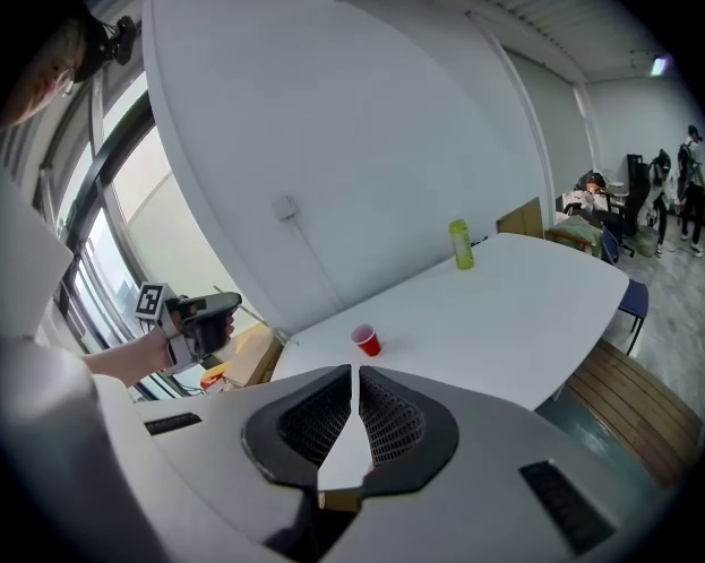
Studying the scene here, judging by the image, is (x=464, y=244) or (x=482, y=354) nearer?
(x=482, y=354)

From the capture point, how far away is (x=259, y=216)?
0.630 meters

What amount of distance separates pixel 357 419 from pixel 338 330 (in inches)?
13.45

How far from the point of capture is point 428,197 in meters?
0.728

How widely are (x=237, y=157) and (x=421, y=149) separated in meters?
0.804

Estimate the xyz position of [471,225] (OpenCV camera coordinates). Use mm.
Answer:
(666, -316, 819)

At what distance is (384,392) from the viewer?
0.075 m

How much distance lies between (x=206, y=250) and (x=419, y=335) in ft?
4.045

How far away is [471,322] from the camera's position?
37.8 cm

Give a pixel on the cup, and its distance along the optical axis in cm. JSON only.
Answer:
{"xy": [366, 341], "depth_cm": 41.5}

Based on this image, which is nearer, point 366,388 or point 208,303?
point 366,388

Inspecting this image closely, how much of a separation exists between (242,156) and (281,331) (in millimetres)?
802

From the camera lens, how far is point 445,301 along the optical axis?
0.490m

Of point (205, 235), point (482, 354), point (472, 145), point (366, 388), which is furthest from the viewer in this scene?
point (472, 145)

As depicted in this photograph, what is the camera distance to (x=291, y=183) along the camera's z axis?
24.10 inches

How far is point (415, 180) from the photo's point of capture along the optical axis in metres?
0.691

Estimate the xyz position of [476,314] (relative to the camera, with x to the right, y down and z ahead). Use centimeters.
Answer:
(32.6, 8.8, 38.5)

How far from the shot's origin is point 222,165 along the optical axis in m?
0.525
